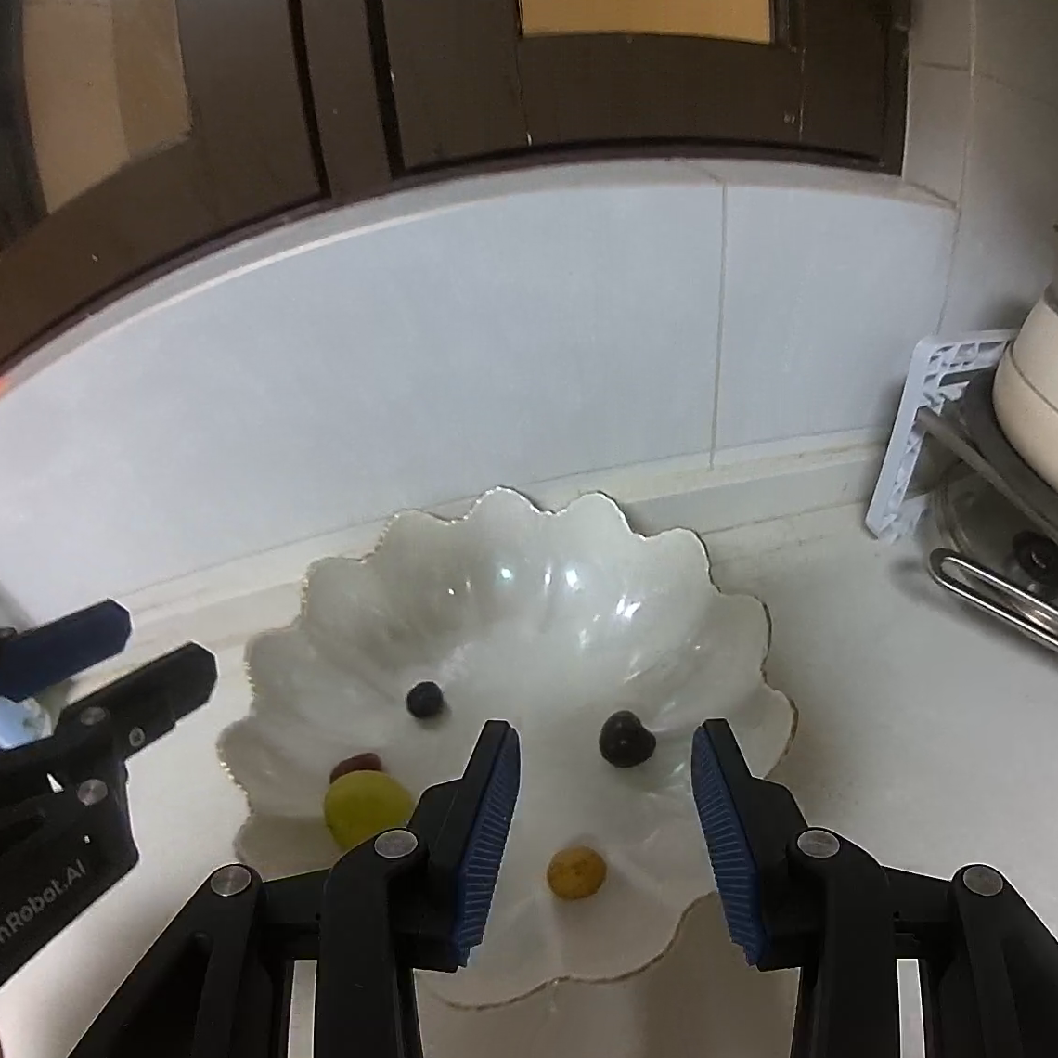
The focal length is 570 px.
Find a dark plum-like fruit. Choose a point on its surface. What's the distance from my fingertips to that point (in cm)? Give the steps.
Where the fingertips would meet: at (609, 739), depth ≈ 12.9 cm
Dark plum-like fruit: at (626, 738), depth ≈ 28.1 cm
Ahead = object depth - fingertip depth = 28.1 - 12.9 = 15.2 cm
Right of the fingertips ≈ 1.0 cm
Down from the fingertips ≈ 4.2 cm
Total distance = sqrt(ahead^2 + right^2 + down^2) = sqrt(15.2^2 + 1.0^2 + 4.2^2) = 15.8 cm
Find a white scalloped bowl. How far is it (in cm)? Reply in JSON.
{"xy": [504, 574], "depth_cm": 35.2}
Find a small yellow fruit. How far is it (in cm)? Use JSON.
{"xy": [577, 871], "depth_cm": 23.4}
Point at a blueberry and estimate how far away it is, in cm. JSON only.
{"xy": [425, 700], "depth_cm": 31.0}
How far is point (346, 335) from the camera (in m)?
0.26
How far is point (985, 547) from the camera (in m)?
0.34
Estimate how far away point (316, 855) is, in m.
0.23
